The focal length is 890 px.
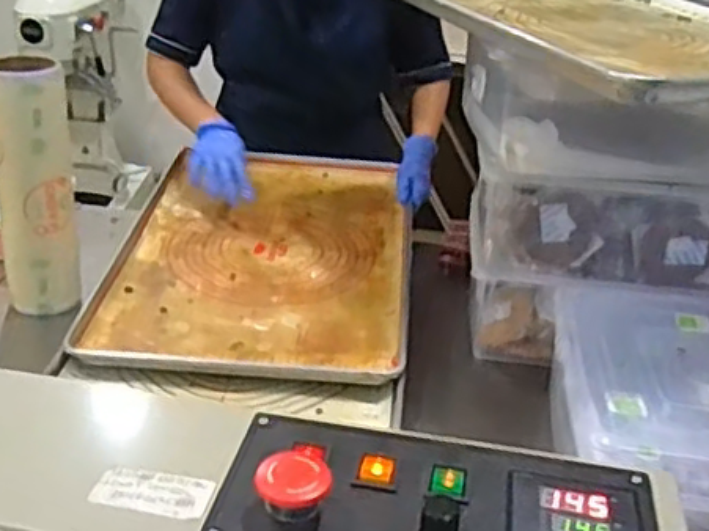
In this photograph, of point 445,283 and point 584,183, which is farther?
point 445,283

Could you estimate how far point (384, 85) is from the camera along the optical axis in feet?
4.973

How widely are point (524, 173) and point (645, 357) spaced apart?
24.3 centimetres

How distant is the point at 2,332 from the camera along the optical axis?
1.106 meters

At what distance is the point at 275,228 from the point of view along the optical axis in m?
1.330

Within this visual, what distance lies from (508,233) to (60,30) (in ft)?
6.047

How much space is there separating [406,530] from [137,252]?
2.815 ft

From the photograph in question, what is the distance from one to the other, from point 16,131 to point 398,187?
0.583 metres

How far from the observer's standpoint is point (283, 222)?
53.03 inches

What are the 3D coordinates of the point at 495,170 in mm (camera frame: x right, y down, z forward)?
(162, -109, 1023)

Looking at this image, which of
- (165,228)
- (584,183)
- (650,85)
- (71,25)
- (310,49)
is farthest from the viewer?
(71,25)

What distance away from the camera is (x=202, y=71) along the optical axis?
4.988 feet

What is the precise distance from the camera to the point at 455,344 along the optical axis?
1299mm

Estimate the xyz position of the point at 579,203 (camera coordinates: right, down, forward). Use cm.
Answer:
(25.4, -7.0, 101.0)

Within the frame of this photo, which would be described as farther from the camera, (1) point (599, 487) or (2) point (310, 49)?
(2) point (310, 49)

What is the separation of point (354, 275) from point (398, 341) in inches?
7.66

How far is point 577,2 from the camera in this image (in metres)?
1.176

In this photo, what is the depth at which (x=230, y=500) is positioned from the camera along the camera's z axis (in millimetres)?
473

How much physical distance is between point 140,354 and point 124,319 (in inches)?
3.34

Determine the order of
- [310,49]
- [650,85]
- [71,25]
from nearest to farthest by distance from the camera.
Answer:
1. [650,85]
2. [310,49]
3. [71,25]

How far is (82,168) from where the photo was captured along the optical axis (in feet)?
9.226

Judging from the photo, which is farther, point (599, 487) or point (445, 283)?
point (445, 283)

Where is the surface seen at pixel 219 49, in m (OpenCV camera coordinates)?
(-0.228, -0.364, 1.505)
